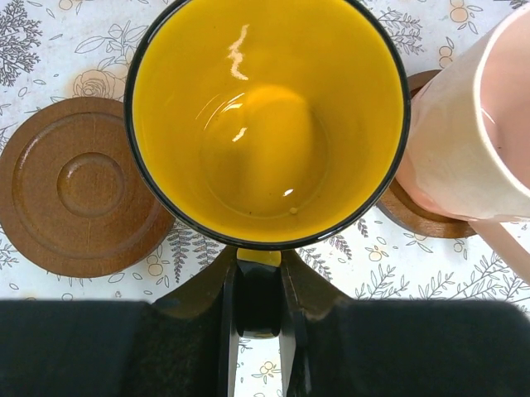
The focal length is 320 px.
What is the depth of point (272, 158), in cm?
15.5
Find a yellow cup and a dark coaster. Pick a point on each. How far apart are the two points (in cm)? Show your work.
Yellow cup: at (267, 111), depth: about 15.1 cm
Dark coaster: at (81, 215), depth: about 19.2 cm
Difference across the image: about 12.3 cm
Depth difference = 19.2 - 15.1 = 4.1 cm
Distance = sqrt(difference across the image^2 + depth difference^2) = sqrt(12.3^2 + 4.1^2) = 13.0 cm
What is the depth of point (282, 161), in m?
0.155
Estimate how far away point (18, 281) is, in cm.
19.4
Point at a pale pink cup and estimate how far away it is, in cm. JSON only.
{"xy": [464, 169], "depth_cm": 13.1}
